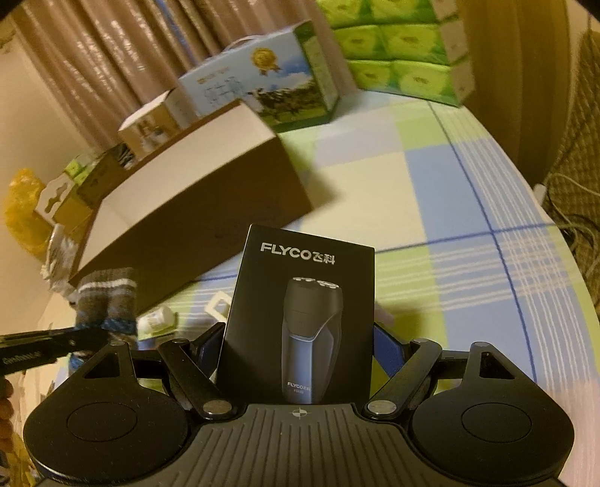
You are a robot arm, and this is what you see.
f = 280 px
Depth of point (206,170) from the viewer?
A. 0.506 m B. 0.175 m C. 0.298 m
A.
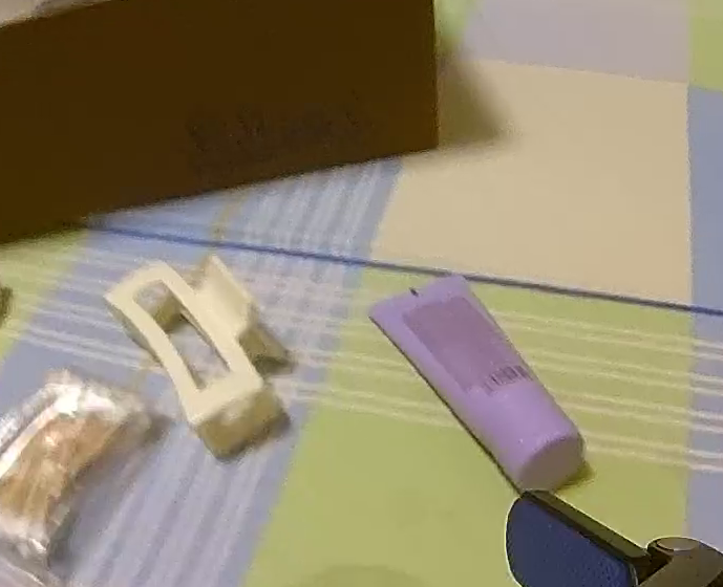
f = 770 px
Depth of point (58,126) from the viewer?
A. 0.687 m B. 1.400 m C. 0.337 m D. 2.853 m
C.
